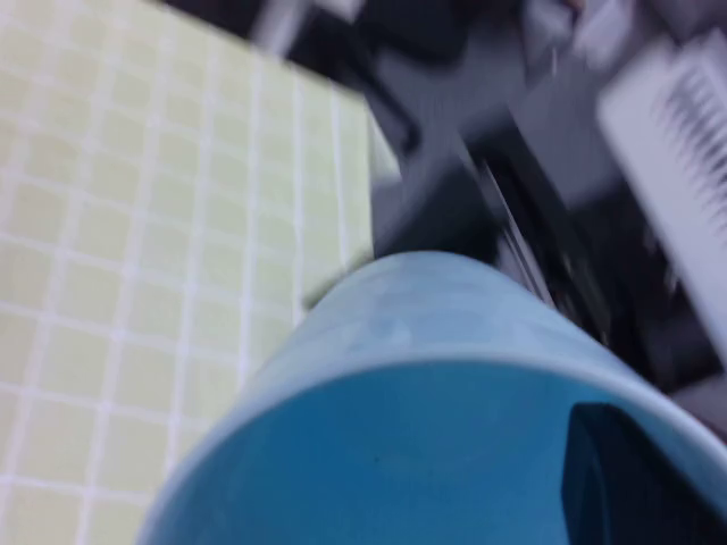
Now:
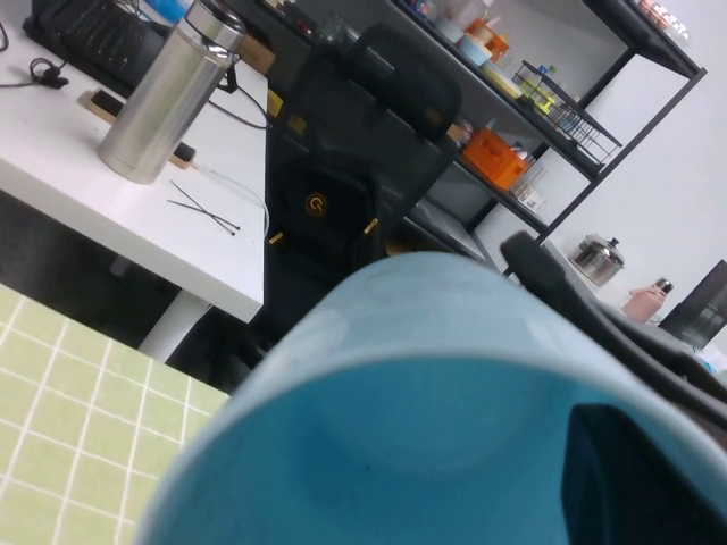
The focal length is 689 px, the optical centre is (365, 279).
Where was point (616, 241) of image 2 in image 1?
out of view
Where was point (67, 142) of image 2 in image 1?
out of view
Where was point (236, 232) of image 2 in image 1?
out of view
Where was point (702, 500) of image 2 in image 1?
on the gripper
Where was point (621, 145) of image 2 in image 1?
out of view
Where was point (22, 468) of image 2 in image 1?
[166, 169]
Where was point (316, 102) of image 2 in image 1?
out of view
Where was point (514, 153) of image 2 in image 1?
out of view
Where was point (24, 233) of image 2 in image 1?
out of view
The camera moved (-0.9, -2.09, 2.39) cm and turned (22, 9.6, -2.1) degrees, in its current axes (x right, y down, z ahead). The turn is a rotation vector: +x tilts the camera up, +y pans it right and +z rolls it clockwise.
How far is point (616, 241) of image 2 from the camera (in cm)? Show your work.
In image 1: out of view, so can't triangulate
Depth by eye ≈ 301.9 cm
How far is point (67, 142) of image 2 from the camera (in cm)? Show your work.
In image 1: out of view, so can't triangulate
Depth by eye ≈ 86.9 cm
